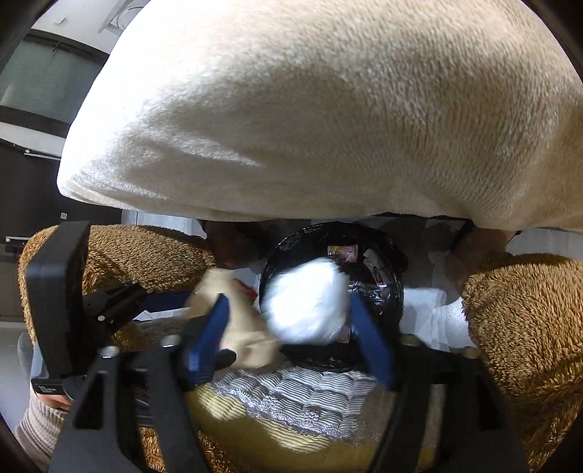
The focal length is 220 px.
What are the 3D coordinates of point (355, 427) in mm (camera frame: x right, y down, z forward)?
(81, 226, 192)

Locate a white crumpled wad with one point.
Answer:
(306, 306)

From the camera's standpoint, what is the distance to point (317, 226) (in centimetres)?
37.4

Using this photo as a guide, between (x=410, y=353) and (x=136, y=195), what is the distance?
20.3 centimetres

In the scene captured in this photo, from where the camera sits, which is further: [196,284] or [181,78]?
[196,284]

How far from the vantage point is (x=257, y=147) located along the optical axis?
3.13 inches

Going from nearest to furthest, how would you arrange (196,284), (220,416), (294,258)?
(220,416), (196,284), (294,258)

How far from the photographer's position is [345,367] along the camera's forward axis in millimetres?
308

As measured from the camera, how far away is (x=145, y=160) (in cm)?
9.5

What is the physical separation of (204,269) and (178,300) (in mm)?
188

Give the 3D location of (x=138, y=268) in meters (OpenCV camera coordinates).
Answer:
(-0.222, 0.039, 0.275)

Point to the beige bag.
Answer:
(241, 324)

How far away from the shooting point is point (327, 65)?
1.57 inches

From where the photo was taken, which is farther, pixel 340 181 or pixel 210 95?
pixel 340 181

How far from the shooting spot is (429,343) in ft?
1.21

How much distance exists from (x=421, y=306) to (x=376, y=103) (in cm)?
45.5

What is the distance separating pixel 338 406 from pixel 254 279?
1.317 feet

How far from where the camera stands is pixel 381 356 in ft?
0.25

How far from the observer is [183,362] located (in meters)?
0.07

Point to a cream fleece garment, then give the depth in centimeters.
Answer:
(292, 109), 5.7 centimeters
